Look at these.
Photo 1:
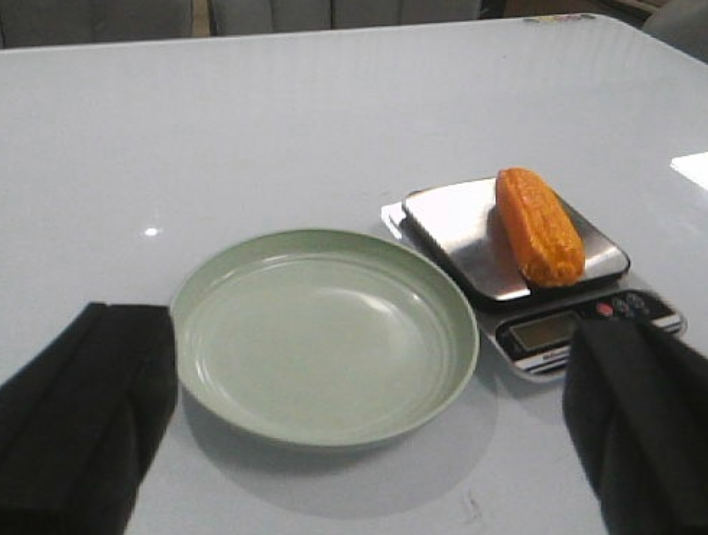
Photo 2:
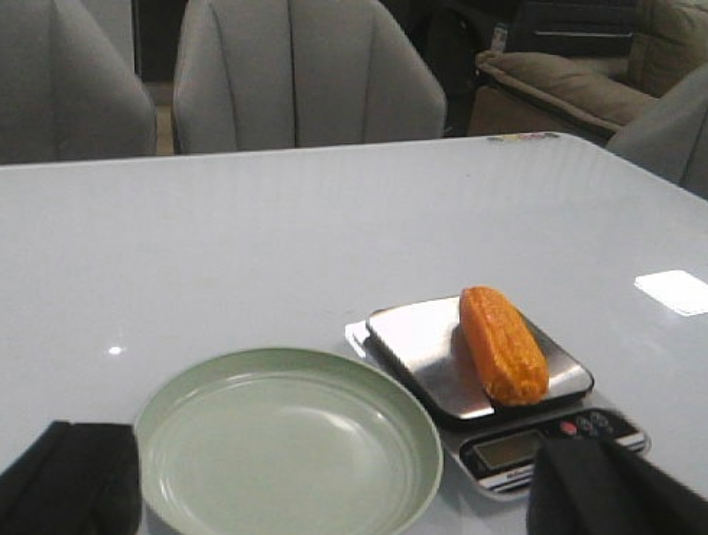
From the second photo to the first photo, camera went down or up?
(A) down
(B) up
(A)
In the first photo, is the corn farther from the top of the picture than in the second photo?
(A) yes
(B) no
(B)
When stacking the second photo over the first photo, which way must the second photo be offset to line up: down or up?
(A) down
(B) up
(B)
